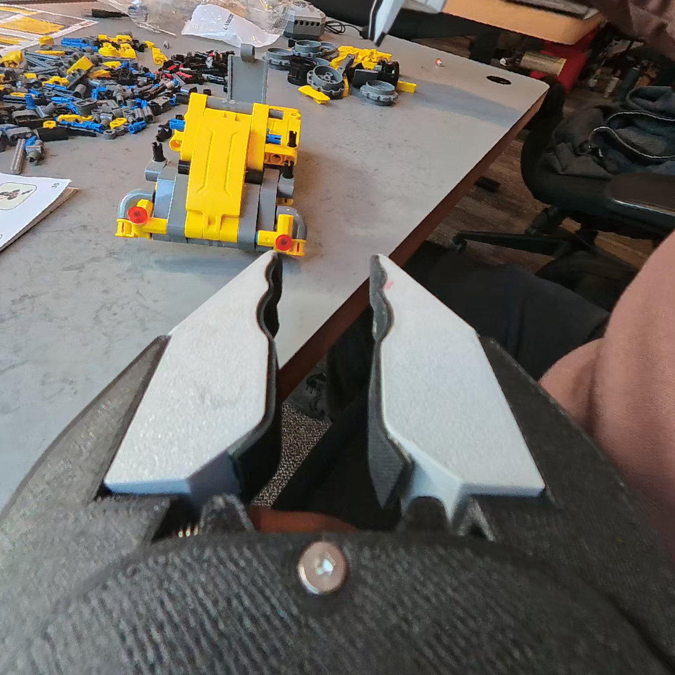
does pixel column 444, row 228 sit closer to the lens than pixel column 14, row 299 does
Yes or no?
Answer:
No.
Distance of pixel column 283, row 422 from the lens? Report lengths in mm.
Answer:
Approx. 894 millimeters.
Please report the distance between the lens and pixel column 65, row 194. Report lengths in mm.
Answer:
Approx. 207 millimeters.
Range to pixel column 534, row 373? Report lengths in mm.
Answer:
Approx. 315 millimeters.
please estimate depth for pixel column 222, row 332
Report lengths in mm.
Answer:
Approx. 94 millimeters.
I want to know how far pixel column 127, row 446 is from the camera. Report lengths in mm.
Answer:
Approx. 70 millimeters.
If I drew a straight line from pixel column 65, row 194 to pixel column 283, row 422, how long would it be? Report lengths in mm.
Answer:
Approx. 735 millimeters.
